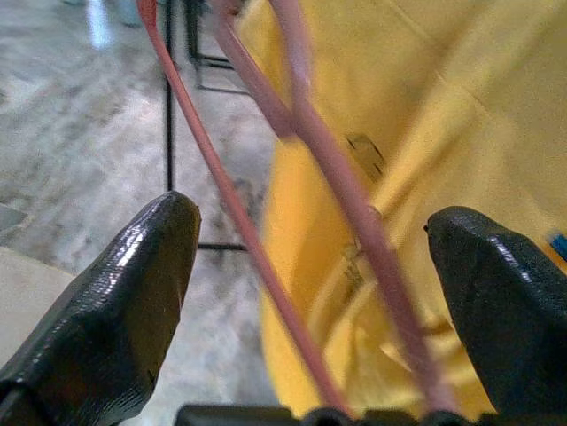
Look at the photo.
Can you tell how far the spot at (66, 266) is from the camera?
About 0.803 m.
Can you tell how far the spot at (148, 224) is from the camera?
About 0.077 m.
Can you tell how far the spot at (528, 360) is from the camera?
About 0.065 m.
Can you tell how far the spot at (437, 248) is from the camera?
About 0.098 m.
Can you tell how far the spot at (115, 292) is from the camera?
About 0.061 m.
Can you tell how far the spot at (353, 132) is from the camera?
About 0.250 m.
